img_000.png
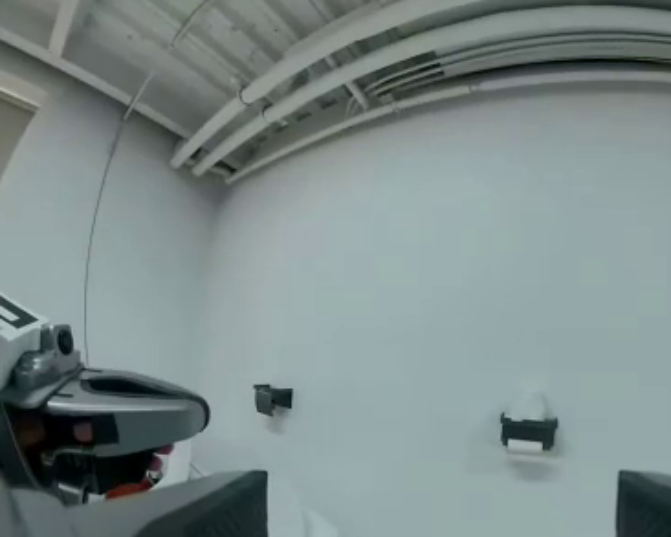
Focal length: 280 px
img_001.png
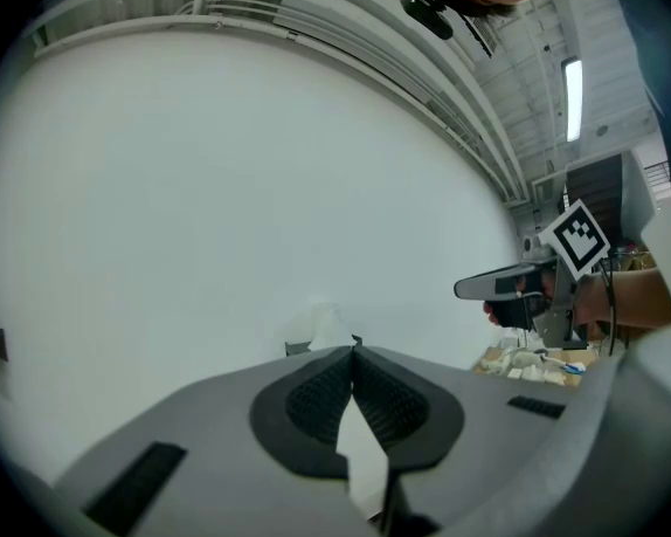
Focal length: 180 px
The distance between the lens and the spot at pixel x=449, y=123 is 42.8 in.
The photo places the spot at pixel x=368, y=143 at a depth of 25.9 in.
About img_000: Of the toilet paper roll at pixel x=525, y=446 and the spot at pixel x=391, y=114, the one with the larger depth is the spot at pixel x=391, y=114.
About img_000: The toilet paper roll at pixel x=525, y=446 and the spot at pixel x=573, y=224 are 28.7 in apart.
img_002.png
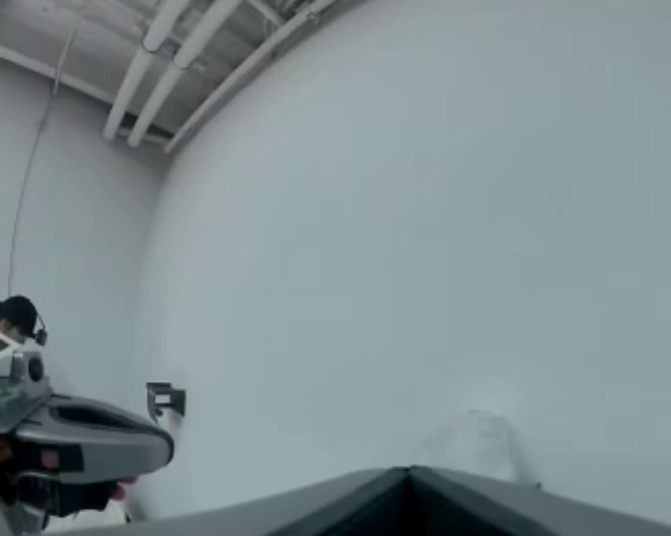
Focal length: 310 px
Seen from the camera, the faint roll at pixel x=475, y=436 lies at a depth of 13.3 in.
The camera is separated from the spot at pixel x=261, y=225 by 35.3 in.
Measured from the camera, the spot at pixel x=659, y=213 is 9.8 in away.
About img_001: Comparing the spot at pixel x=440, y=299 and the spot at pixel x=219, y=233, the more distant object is the spot at pixel x=440, y=299.
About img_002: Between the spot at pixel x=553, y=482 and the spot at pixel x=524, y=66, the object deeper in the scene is the spot at pixel x=524, y=66.
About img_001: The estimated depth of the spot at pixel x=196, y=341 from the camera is 12.5 in.
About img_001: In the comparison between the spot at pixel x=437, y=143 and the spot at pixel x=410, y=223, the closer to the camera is the spot at pixel x=410, y=223.
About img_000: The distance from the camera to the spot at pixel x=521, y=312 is 28.1 in.
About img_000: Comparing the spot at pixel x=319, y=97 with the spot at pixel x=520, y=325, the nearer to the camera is the spot at pixel x=520, y=325.
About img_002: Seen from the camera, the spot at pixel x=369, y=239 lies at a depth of 22.8 in.
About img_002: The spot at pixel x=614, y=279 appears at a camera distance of 10.8 in.
